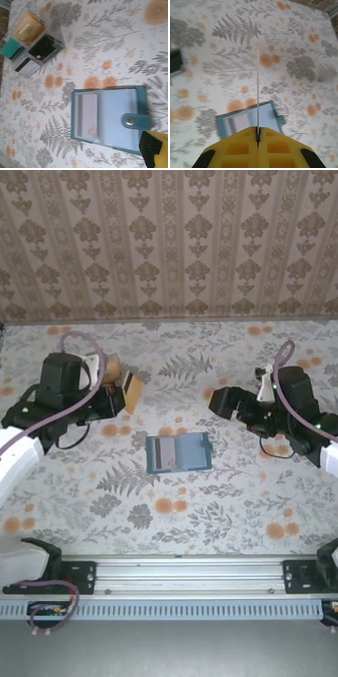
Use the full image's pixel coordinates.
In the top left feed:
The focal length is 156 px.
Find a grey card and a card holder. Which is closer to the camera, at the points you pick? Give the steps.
Grey card: at (86, 114), depth ≈ 30.9 cm
Card holder: at (112, 122), depth ≈ 26.6 cm
Depths: 26.6 < 30.9
Closer: card holder
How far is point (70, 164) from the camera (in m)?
0.339
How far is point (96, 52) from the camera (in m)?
0.323
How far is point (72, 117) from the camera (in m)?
0.338
